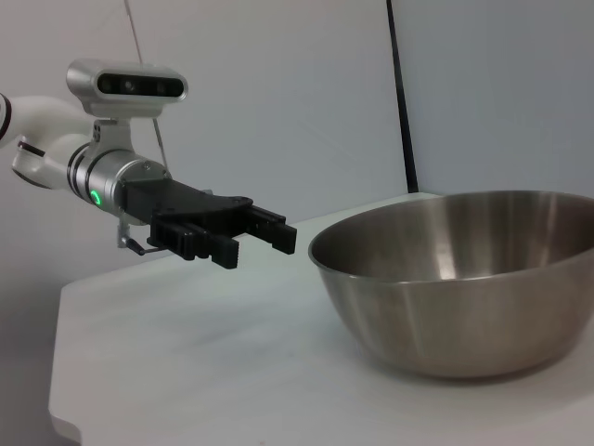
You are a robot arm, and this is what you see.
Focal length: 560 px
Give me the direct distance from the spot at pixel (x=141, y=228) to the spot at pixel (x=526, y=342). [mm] 604 mm
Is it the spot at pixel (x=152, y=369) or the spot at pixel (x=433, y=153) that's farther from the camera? the spot at pixel (x=433, y=153)
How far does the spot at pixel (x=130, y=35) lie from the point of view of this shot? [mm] 766 mm
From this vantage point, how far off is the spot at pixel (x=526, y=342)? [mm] 348 mm
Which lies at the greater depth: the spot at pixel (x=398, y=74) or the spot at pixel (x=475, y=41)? the spot at pixel (x=398, y=74)
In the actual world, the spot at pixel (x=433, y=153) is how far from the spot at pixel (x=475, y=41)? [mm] 202 mm
